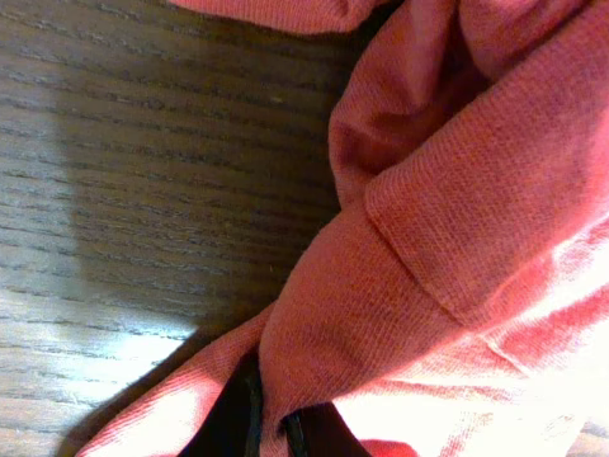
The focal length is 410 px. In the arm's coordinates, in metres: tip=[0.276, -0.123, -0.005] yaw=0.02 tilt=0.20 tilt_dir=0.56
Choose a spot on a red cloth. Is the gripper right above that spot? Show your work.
Red cloth: at (471, 312)
Spot straight below the gripper: (264, 353)
Error right in the image: about 0.037 m
Error up in the image: about 0.021 m
Image right, in the arm's axes = (cos(yaw), sin(yaw)) = (cos(0.02), sin(0.02)) = (1.000, 0.020)
Image up, in the arm's axes = (-sin(yaw), cos(yaw)) = (-0.020, 1.000)
Move = error right * image right + error up * image up = 0.037 * (1.000, 0.020) + 0.021 * (-0.020, 1.000) = (0.037, 0.022) m
New position = tip + move = (0.276, -0.123) + (0.037, 0.022) = (0.313, -0.101) m
Distance to move = sqrt(0.037^2 + 0.022^2) = 0.043 m
Lined up (within 0.02 m)? 0.043 >= 0.02, so no
